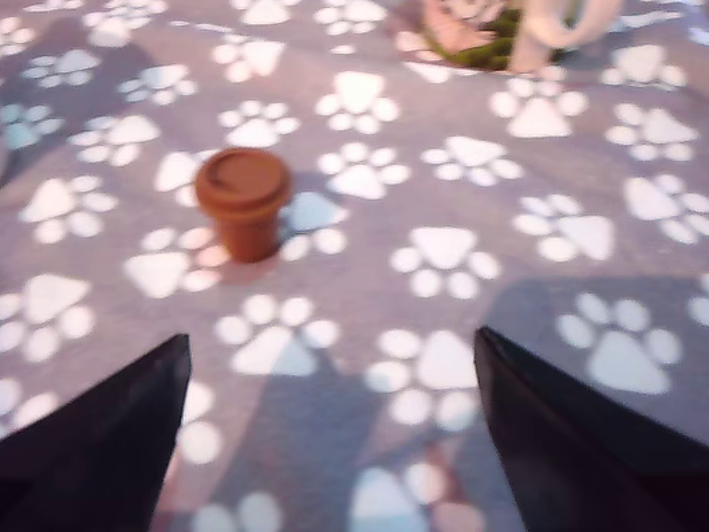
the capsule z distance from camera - 0.172 m
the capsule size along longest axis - 0.036 m
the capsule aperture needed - 0.025 m
